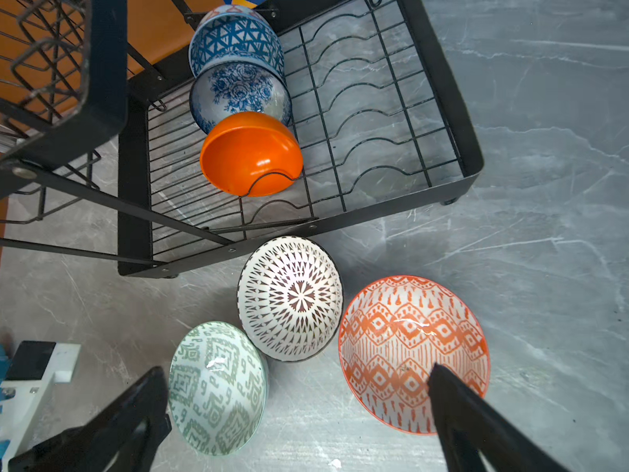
Operator: If only the left half of the picture were blacked out, would the orange-and-white diamond bowl at (411, 351) be mostly blacked out too?
Robot: no
Operator: If this photo were rotated 90 degrees clockwise, would the orange-and-white diamond bowl at (411, 351) end up nearer the top or bottom?
Robot: bottom
